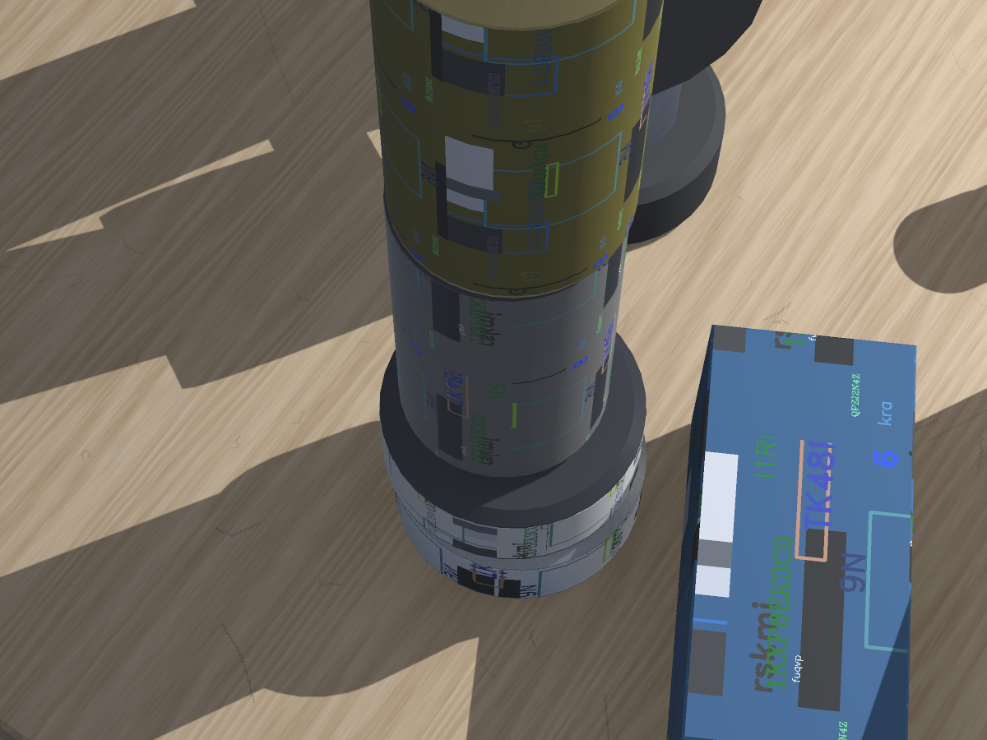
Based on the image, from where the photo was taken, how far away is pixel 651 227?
740mm

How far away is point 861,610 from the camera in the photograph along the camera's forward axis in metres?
0.61

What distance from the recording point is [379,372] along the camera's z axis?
727mm

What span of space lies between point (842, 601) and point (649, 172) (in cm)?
18.7

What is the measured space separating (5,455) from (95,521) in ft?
0.14

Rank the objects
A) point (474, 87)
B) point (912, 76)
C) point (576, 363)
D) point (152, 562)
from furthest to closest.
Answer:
point (912, 76) > point (152, 562) > point (576, 363) > point (474, 87)

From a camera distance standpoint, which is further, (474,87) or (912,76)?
(912,76)

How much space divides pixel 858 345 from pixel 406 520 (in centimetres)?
16.0

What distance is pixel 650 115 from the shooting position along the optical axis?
2.323ft

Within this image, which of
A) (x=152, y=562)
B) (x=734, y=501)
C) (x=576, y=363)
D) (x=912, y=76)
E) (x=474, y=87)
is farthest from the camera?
(x=912, y=76)

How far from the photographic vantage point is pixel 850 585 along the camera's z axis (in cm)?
61.2

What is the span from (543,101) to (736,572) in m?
0.22

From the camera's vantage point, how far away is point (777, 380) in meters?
0.64

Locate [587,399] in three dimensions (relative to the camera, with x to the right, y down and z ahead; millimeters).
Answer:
(28, 9, 603)

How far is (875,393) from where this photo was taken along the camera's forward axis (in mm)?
641

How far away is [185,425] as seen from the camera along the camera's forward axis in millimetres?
718

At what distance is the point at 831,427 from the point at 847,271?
0.13 meters

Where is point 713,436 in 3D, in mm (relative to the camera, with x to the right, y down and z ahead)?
(68, 21, 634)

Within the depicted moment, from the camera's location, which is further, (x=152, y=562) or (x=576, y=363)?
(x=152, y=562)

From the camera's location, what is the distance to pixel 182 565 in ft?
2.28

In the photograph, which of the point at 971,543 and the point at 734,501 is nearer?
the point at 734,501

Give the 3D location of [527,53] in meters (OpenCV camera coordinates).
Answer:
(0.007, -0.066, 0.423)

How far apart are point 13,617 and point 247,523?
0.08 meters
